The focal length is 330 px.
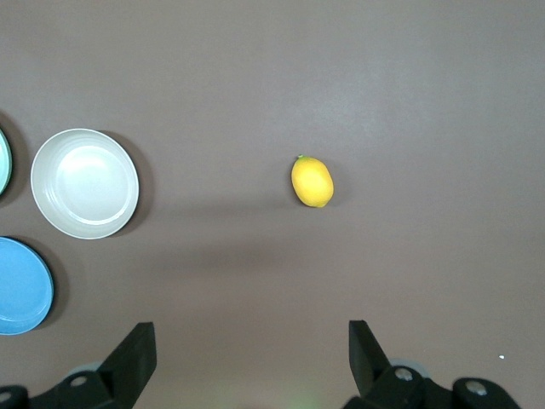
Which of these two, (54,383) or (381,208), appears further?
(54,383)

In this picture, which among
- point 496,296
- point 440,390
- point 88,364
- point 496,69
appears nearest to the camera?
point 440,390

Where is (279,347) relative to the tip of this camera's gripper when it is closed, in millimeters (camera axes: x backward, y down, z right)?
(-472, 214, 21)

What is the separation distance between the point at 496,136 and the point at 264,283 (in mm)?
478

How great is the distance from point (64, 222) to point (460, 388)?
2.218 ft

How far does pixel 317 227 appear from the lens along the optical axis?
59.5cm

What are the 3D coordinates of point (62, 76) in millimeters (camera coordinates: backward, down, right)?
(-580, -230, -377)

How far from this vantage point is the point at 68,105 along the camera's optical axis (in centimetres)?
58.7

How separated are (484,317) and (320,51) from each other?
560mm

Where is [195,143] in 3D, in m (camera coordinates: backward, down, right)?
(-0.584, -0.111, -0.140)

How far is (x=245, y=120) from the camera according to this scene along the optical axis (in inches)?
22.56

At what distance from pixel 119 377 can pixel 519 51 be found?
685 mm

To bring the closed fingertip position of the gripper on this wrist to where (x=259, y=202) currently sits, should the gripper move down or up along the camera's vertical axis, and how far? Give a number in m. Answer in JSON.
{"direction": "up", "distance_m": 0.066}

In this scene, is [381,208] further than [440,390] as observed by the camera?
Yes

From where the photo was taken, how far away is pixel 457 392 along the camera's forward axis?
0.312 ft

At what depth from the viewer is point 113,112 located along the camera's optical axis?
0.585 m

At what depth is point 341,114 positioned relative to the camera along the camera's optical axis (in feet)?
1.842

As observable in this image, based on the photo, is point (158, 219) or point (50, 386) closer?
point (158, 219)

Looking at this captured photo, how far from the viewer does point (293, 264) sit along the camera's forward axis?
60.8 centimetres

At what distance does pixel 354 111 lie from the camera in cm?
55.9

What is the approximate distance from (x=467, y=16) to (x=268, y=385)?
746 mm

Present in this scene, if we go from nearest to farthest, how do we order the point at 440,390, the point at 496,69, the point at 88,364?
the point at 440,390
the point at 496,69
the point at 88,364

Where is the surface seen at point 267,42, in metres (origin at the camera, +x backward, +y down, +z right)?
(-0.550, -0.275, -0.011)

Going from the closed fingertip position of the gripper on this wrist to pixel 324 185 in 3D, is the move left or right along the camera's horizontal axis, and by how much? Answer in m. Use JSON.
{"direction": "right", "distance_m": 0.089}

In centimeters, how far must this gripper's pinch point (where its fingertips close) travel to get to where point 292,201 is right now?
43.4

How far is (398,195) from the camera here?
0.577m

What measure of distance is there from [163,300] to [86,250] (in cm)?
17.6
